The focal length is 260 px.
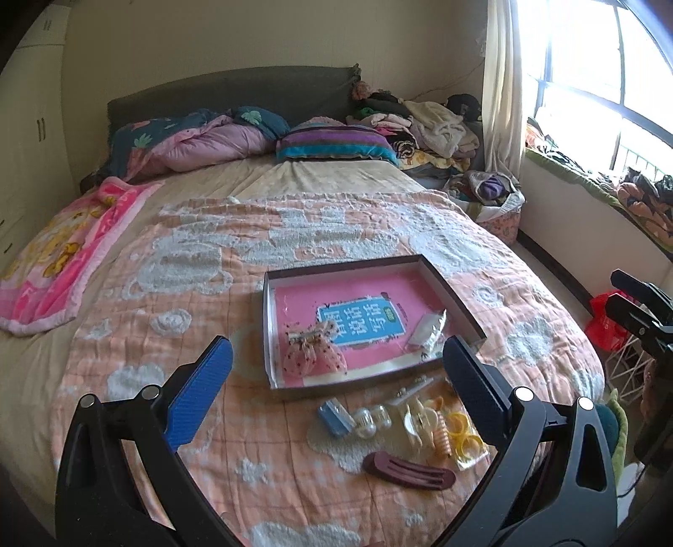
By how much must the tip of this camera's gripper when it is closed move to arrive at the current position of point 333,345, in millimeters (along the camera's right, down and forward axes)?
(-2, 70, 212)

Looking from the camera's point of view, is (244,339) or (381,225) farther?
(381,225)

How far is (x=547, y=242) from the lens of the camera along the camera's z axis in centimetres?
136.9

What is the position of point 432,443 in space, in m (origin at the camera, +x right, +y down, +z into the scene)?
(0.110, 0.200, 0.232)

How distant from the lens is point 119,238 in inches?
22.87

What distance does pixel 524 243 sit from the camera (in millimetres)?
1560

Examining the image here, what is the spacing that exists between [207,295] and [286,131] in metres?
1.136

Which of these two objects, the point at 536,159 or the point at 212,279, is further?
the point at 536,159

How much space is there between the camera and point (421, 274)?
0.493 metres

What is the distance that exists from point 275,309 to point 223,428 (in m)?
0.214

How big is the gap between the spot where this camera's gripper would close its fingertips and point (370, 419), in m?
0.186

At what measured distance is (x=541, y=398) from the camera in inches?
10.64

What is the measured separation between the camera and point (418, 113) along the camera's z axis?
1.635m

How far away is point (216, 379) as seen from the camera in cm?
9.0

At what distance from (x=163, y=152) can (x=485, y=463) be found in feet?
4.913

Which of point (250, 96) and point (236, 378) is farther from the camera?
point (250, 96)

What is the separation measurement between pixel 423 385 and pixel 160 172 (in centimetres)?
140.5

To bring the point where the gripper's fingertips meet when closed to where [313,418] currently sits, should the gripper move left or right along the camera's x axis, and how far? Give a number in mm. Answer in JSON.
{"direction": "left", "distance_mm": 26}

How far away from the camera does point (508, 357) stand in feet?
1.107

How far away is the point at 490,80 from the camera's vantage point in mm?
1255

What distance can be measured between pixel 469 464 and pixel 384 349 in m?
0.205

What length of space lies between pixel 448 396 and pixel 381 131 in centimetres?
165.1

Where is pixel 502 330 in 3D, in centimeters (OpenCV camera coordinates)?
(29.6, 11.0, 38.0)

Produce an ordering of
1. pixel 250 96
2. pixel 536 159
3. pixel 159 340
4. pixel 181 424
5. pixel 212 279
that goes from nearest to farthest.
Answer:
pixel 181 424 → pixel 159 340 → pixel 212 279 → pixel 536 159 → pixel 250 96

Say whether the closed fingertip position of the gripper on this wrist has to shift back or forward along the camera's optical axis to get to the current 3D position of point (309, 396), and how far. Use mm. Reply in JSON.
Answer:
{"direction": "forward", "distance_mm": 155}

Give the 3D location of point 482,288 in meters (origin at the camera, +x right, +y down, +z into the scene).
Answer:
(0.301, 0.041, 0.471)

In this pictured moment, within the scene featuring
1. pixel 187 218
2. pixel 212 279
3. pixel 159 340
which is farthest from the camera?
pixel 187 218
